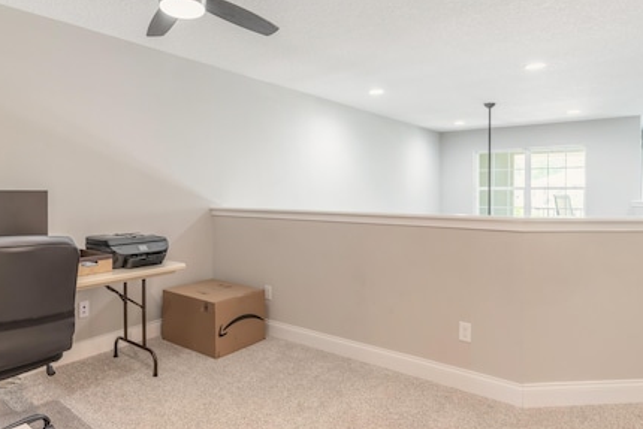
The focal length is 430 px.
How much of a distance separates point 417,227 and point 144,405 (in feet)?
6.56

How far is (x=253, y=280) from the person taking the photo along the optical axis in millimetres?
3778

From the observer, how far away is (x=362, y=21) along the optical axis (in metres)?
2.95

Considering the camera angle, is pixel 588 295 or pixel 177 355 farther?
pixel 177 355

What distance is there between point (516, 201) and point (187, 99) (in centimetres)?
628

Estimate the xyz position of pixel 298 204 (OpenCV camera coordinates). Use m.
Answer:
(-0.29, -0.13, 5.10)

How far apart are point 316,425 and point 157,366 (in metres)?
1.24

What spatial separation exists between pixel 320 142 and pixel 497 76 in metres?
2.08

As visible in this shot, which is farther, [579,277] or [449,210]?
[449,210]

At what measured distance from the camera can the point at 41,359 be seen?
1.81 meters

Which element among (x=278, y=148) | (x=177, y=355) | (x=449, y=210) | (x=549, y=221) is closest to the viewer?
(x=549, y=221)

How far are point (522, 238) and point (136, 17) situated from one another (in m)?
2.84

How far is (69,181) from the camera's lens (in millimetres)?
2966

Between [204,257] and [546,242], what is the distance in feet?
9.01

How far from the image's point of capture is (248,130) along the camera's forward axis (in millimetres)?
4371

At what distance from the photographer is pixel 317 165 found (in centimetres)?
536

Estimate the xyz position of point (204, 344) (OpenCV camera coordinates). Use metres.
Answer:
(-0.88, 0.96, 3.21)

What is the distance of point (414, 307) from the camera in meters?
3.00

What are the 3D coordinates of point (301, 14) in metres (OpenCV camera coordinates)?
(-0.14, -1.34, 2.81)

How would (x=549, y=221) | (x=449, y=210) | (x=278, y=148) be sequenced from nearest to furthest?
(x=549, y=221)
(x=278, y=148)
(x=449, y=210)

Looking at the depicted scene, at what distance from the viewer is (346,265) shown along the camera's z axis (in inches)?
130

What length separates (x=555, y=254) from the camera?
2599 millimetres

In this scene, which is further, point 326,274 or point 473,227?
point 326,274
